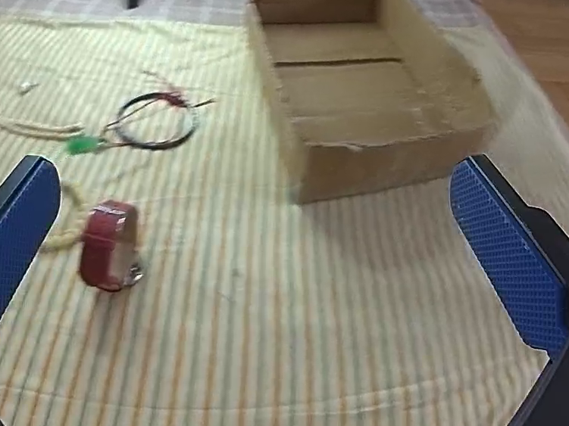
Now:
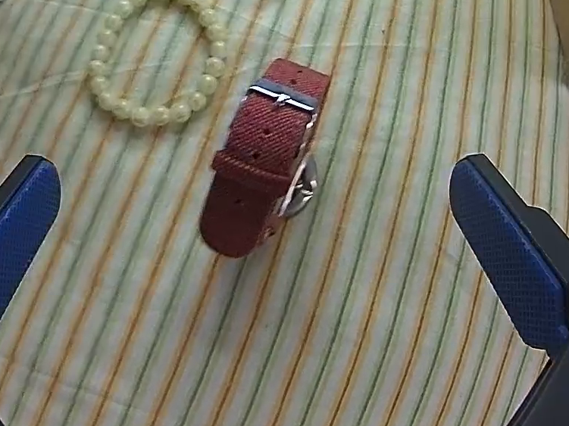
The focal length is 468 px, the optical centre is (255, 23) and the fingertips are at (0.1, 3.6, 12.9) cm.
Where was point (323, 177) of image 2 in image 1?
[146, 264]
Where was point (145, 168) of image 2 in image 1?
[51, 267]
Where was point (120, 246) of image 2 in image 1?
[41, 306]
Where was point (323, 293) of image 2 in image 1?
[154, 320]
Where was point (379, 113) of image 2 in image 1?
[175, 230]
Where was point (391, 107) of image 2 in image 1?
[181, 226]
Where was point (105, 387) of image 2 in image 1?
[38, 385]
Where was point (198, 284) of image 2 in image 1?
[86, 320]
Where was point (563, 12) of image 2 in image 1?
[287, 163]
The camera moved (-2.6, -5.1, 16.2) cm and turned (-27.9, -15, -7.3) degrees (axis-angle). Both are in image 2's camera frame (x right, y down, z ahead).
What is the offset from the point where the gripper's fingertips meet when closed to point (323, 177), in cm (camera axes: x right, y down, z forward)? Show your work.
Match in image 1: (146, 264)
Lens distortion: too large to triangulate
Estimated depth ~ 16.0 cm
Right of the camera ~ 2.4 cm
Down from the camera ~ 5.5 cm
From the fingertips = (right, down, depth) - fingertips = (2.4, 5.5, 16.0) - (0.1, 3.6, 12.9) = (2.3, 1.9, 3.1) cm
Between the fingers? no
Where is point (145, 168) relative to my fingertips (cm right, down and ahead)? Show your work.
Match in image 1: (51, 267)
Lens distortion: too large to triangulate
Estimated depth ~ 16.2 cm
Right of the camera ~ -4.0 cm
Down from the camera ~ 5.3 cm
From the fingertips = (right, down, depth) - fingertips = (-4.0, 5.3, 16.2) - (0.1, 3.6, 12.9) = (-4.1, 1.7, 3.3) cm
Between the fingers? no
